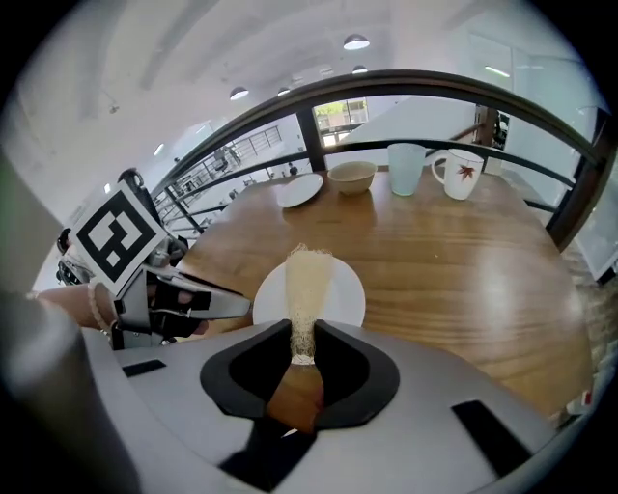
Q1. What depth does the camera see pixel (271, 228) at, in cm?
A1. 33.7 cm

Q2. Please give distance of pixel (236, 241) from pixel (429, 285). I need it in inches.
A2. 15.5 in

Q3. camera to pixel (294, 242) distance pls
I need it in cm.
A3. 28.3 cm

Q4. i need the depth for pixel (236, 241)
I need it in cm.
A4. 34.7 cm

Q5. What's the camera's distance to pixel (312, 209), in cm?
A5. 33.8 cm

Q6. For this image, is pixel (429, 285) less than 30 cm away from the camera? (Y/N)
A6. Y

